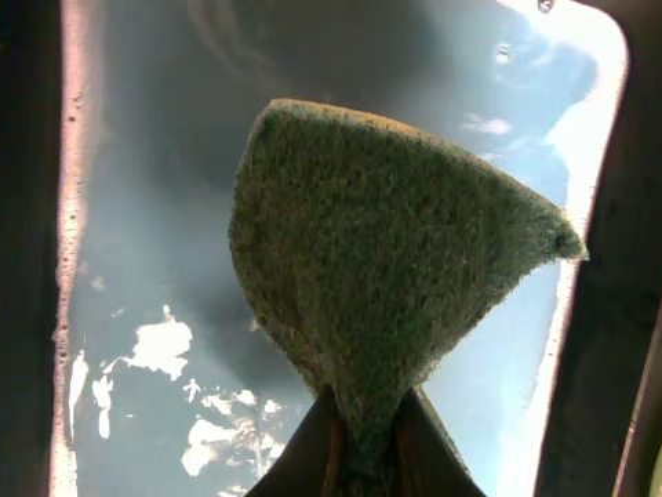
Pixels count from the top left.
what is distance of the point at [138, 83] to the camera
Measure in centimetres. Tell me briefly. The depth of the point at [138, 83] is 13.0 centimetres.
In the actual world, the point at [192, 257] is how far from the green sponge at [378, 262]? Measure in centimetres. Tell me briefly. The straight-line distance between the point at [192, 257] and the green sponge at [378, 262] is 8.1 centimetres.
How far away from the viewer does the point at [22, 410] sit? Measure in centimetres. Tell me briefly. The estimated depth of the point at [22, 410] from the camera is 12.6 centimetres.
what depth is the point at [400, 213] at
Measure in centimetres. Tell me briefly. The depth of the point at [400, 213] is 7.9 centimetres.
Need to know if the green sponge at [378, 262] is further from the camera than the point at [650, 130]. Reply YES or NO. NO
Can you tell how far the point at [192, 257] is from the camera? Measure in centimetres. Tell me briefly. The camera sees the point at [192, 257] at a depth of 14.2 centimetres.
